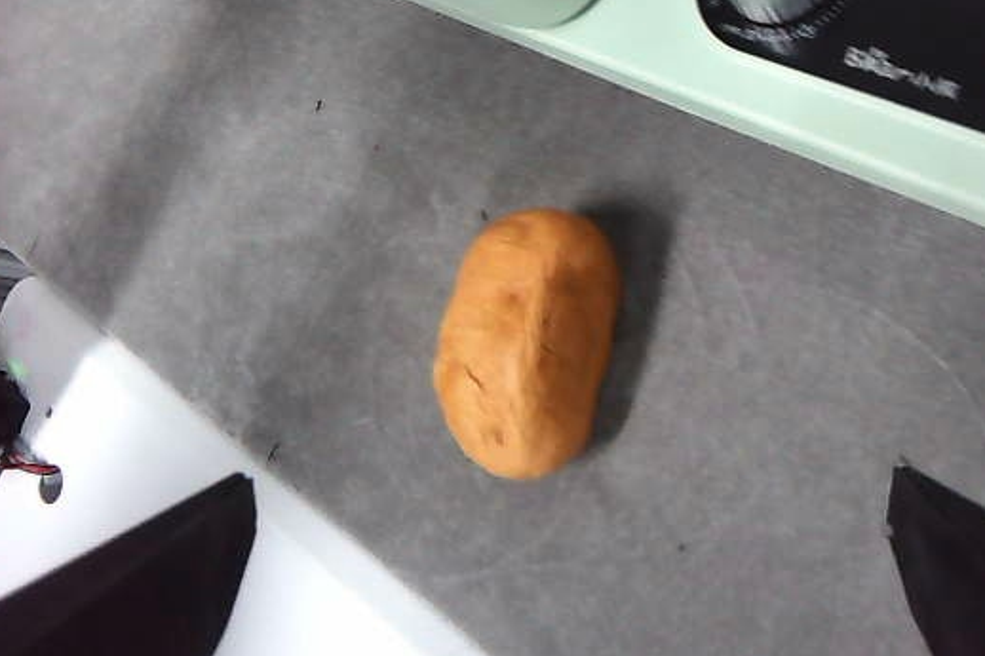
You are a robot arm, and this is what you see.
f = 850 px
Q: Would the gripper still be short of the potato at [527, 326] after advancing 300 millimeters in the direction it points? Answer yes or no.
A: No.
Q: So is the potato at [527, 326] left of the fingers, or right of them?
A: Left.
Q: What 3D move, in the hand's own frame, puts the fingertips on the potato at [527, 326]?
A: Left 14 millimeters, down 36 millimeters, forward 146 millimeters.
